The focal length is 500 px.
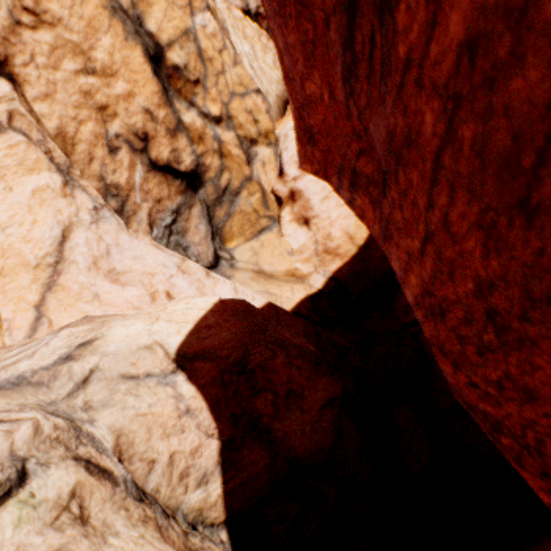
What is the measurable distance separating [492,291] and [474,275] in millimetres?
116

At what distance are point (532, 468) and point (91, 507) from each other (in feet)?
16.4

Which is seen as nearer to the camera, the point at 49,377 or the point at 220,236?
the point at 49,377

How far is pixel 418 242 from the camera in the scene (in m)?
2.97

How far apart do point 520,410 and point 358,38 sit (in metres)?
2.22

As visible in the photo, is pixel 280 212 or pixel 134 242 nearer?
pixel 134 242

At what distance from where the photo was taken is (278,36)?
4475 mm

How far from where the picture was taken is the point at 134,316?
8.05 metres

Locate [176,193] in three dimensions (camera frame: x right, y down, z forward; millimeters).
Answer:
(-4408, -3534, 21369)

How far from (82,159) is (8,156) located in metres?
4.07

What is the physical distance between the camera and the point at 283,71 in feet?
16.8

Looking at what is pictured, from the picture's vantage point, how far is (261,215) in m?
24.5

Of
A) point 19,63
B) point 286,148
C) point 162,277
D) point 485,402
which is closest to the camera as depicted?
point 485,402

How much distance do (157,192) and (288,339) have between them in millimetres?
13880

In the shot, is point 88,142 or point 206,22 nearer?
point 88,142

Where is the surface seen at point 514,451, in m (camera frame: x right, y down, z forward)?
(1.31, 1.00, 3.09)

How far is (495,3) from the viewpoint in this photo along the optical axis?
1.90 m

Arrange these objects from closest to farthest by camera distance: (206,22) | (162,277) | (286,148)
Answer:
(162,277) < (206,22) < (286,148)

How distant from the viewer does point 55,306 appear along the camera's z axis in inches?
467

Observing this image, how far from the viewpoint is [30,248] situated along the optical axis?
41.1 ft

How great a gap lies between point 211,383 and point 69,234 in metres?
7.63

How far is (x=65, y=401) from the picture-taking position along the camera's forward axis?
269 inches

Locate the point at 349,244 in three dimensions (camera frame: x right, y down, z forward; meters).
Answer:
(3.04, -1.38, 23.08)
